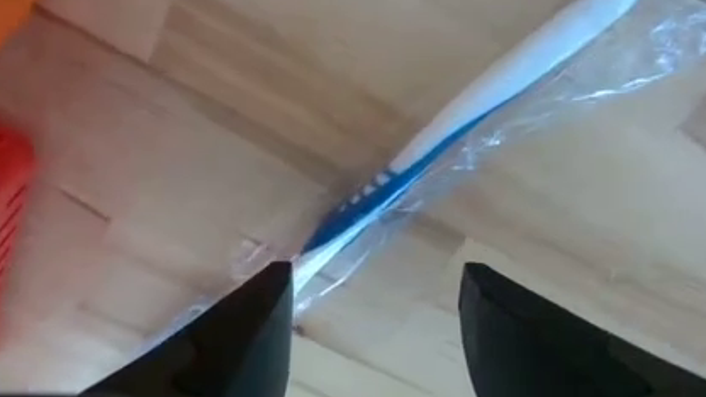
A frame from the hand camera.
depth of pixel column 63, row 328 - 16.5 cm
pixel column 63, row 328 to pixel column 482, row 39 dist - 14.6 cm
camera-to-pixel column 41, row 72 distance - 13.2 cm
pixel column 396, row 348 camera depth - 15.8 cm
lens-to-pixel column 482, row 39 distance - 12.2 cm
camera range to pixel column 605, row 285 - 14.5 cm
